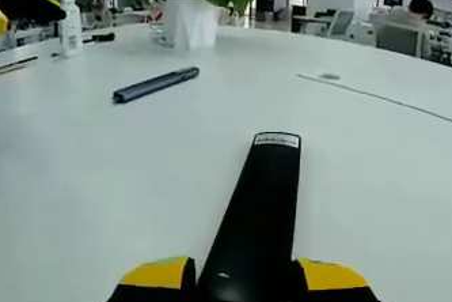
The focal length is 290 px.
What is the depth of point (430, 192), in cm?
16.8
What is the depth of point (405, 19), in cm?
191.2
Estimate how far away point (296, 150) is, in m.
0.196
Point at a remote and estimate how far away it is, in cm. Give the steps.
Pixel: (255, 221)
Edge pixels: (220, 226), (293, 233)
Size in the image = sqrt((293 - 220)^2 + (233 - 226)^2) = 73 px
Actual size: about 3.5 cm
Depth = focal length * actual size / size in the image = 290 * 3.5 / 73 = 13.9 cm
